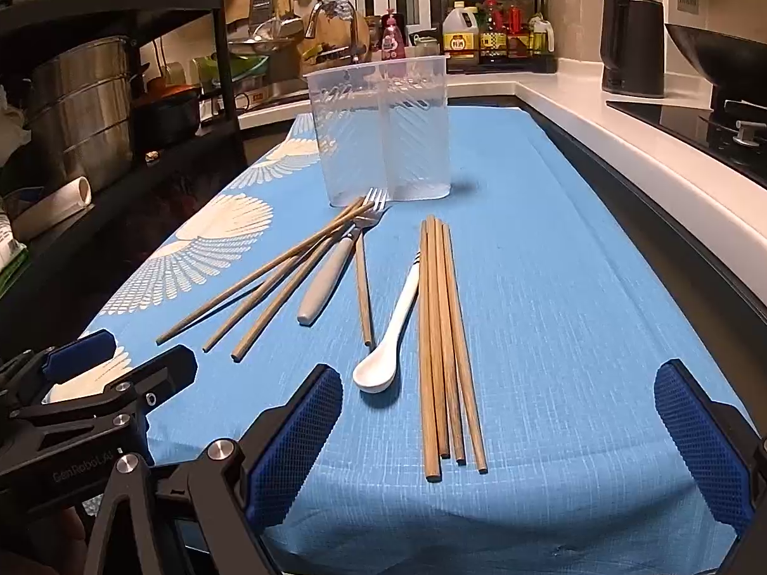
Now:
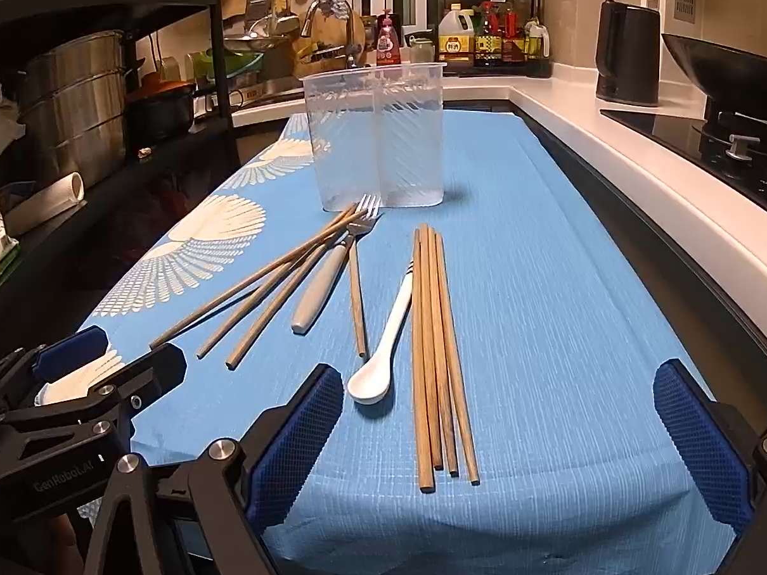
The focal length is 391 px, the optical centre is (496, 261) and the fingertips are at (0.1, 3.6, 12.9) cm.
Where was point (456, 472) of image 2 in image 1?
[463, 460]
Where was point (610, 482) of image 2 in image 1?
[623, 470]
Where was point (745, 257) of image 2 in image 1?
[756, 240]
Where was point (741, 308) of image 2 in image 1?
[756, 295]
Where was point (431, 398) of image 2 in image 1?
[438, 386]
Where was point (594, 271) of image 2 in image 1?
[605, 260]
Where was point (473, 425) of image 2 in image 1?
[481, 413]
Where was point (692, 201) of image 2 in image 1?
[702, 188]
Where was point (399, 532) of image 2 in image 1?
[406, 523]
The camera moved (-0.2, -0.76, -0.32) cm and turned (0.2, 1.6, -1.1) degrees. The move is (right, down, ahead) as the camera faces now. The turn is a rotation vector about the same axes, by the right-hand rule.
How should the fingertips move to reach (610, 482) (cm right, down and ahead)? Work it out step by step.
Match in image 1: (623, 470)
Lens distortion: too large to triangulate
Depth by eye ≈ 15.9 cm
Right of the camera ≈ 5.4 cm
Down from the camera ≈ 10.6 cm
Offset = (right, down, depth) - fingertips = (5.4, 10.6, 15.9) - (0.1, 3.6, 12.9) = (5.3, 7.0, 3.0) cm
If I closed now, would that point be between the fingertips? no
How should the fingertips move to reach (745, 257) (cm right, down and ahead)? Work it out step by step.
Match in image 1: (756, 240)
Lens distortion: too large to triangulate
Depth by eye ≈ 23.4 cm
Right of the camera ≈ 17.4 cm
Down from the camera ≈ -0.3 cm
Offset = (right, down, depth) - fingertips = (17.4, -0.3, 23.4) - (0.1, 3.6, 12.9) = (17.3, -3.9, 10.5) cm
If I closed now, would that point be between the fingertips? no
